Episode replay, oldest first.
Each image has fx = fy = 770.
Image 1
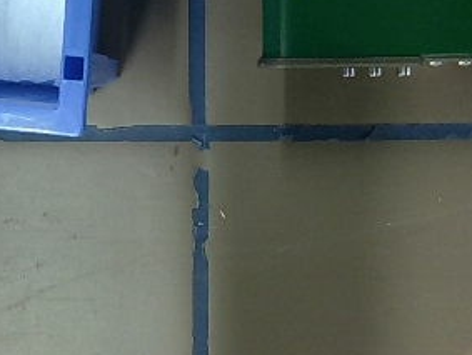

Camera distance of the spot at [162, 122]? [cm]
47.2
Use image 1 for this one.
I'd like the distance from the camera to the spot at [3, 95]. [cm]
37.6
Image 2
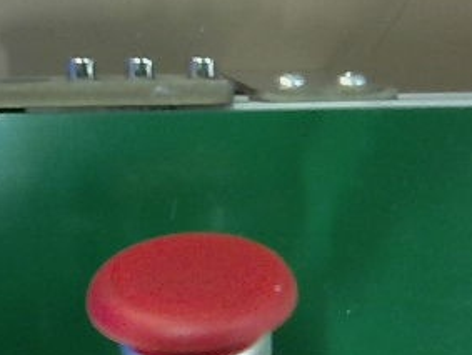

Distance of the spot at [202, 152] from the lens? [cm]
18.0
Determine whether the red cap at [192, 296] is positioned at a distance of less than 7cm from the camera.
No
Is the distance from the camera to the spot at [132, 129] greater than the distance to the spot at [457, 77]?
No
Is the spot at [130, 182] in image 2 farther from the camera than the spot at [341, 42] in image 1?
No
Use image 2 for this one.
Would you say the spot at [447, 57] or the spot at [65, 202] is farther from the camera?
spot at [447, 57]
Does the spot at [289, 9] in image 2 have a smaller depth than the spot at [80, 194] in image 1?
Yes
